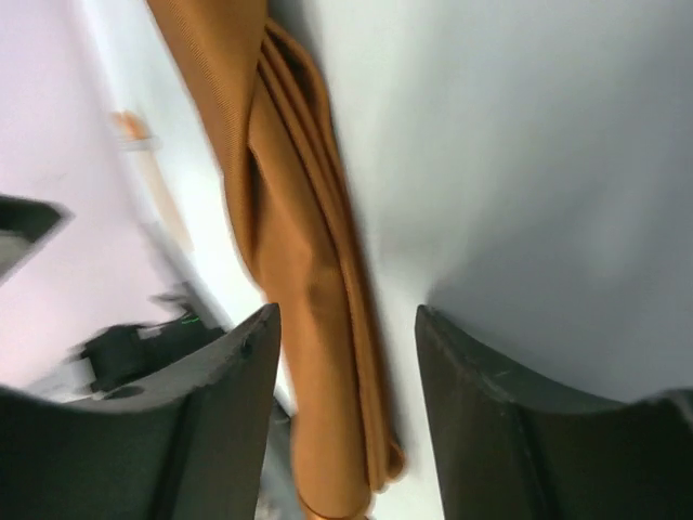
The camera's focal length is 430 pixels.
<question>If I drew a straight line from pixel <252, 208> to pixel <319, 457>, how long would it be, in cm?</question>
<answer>11.7 centimetres</answer>
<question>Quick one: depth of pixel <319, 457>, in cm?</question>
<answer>19.3 centimetres</answer>
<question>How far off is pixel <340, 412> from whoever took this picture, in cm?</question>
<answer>18.4 centimetres</answer>
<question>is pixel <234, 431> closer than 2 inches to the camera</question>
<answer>nope</answer>
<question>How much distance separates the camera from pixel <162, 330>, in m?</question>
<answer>0.566 metres</answer>
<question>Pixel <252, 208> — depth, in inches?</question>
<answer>7.3 inches</answer>
